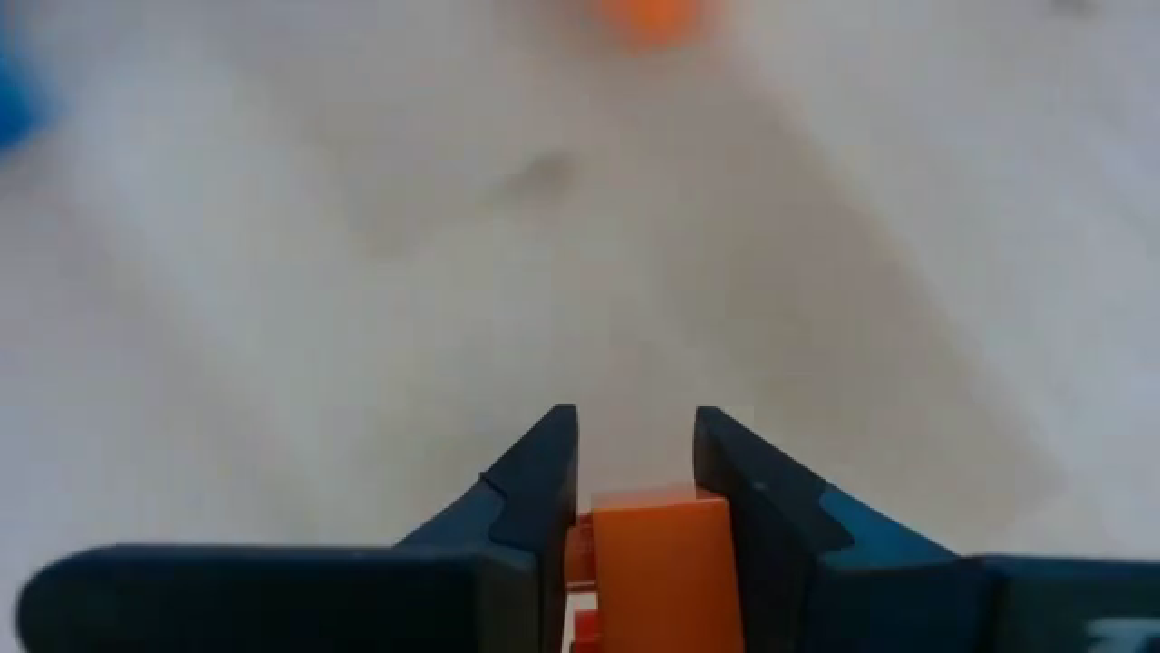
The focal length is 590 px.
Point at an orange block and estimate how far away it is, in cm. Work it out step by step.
Location: (664, 566)
Edge pixels: (596, 584), (735, 569)
Size in the image = sqrt((735 - 596)^2 + (584 - 569)^2) = 140 px
True size ≈ 1.9 cm
Depth = focal length * true size / size in the image = 590 * 1.9 / 140 = 8.0 cm
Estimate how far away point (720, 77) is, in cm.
13.4
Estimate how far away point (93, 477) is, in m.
0.142
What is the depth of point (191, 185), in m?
0.141
